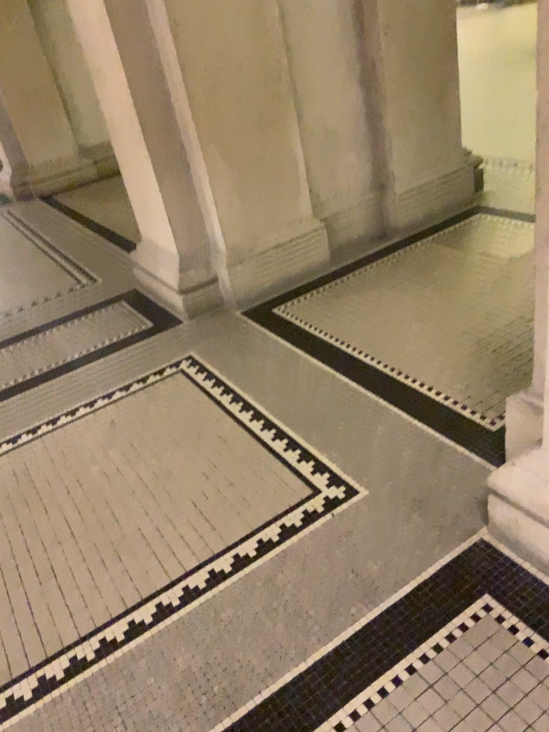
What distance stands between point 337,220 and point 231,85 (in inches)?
37.7

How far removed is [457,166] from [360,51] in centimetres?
93

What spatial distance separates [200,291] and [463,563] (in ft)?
6.63

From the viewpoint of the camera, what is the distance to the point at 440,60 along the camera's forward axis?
10.6 feet

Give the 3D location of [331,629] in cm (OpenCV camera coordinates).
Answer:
(14, 64, 144)

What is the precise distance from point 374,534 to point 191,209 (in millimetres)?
1894

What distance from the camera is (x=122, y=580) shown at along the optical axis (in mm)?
1713

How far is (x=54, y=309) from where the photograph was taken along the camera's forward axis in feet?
12.1

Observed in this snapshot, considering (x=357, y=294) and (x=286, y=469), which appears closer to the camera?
(x=286, y=469)

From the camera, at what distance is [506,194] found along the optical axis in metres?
3.89

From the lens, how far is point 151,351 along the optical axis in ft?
9.61

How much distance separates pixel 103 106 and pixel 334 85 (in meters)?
1.17

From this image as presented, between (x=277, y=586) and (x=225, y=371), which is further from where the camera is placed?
(x=225, y=371)

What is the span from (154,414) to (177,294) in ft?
3.06

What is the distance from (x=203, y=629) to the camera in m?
1.52

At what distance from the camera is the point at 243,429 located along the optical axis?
2223 mm

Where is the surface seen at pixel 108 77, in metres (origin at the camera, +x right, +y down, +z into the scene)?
(-0.77, -1.31, 2.84)

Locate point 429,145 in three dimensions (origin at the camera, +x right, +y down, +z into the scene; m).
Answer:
(0.88, -1.20, 3.43)

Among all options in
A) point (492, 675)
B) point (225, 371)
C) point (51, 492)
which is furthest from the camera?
point (225, 371)

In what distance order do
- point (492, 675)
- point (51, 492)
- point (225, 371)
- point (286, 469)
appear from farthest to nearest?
1. point (225, 371)
2. point (51, 492)
3. point (286, 469)
4. point (492, 675)

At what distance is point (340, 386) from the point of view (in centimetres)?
234

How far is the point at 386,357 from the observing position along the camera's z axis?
8.07 feet

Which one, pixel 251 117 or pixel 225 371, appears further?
pixel 251 117
